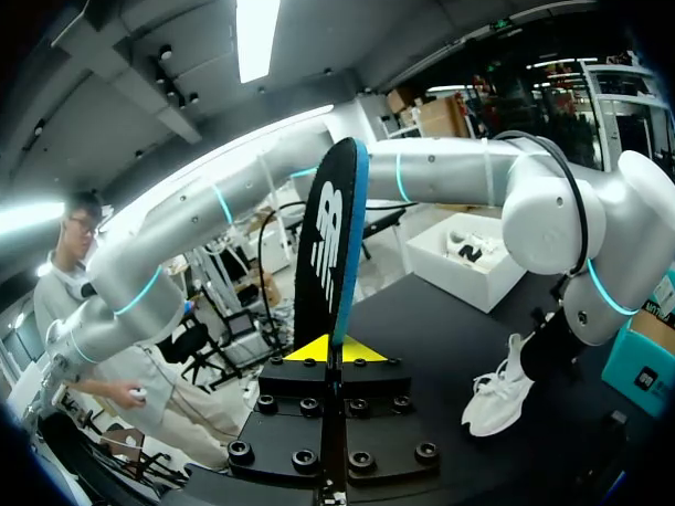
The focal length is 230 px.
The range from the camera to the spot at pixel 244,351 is 175 centimetres.
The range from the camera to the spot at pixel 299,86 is 397 centimetres.
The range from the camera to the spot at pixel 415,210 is 404 centimetres.
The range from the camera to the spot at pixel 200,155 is 379 centimetres.
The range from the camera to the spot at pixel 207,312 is 216 centimetres.
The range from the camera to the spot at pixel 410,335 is 62 centimetres.
